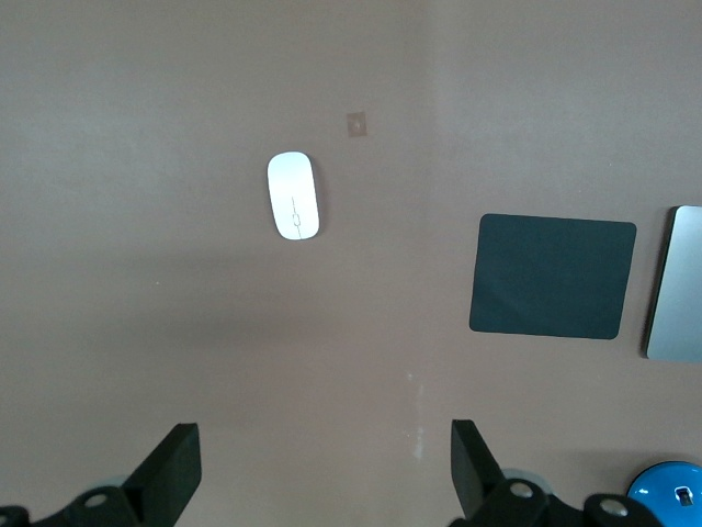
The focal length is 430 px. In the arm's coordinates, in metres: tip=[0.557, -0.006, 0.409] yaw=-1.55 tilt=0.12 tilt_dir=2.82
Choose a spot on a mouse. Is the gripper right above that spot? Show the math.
Mouse: pixel (291, 178)
Going straight down, the gripper lands at: (359, 252)
Error right in the image ~ -0.086 m
Error up in the image ~ 0.100 m
Image right, in the arm's axes = (cos(yaw), sin(yaw)) = (cos(-1.55), sin(-1.55)) = (0.021, -1.000)
Image up, in the arm's axes = (-sin(yaw), cos(yaw)) = (1.000, 0.021)
Move = error right * image right + error up * image up = -0.086 * (0.021, -1.000) + 0.100 * (1.000, 0.021) = (0.098, 0.088) m
New position = tip + move = (0.557, -0.006) + (0.098, 0.088) = (0.655, 0.082) m
Distance to move = sqrt(0.098**2 + 0.088**2) = 0.132 m
Lined up (within 0.02 m)? 0.132 >= 0.02, so no
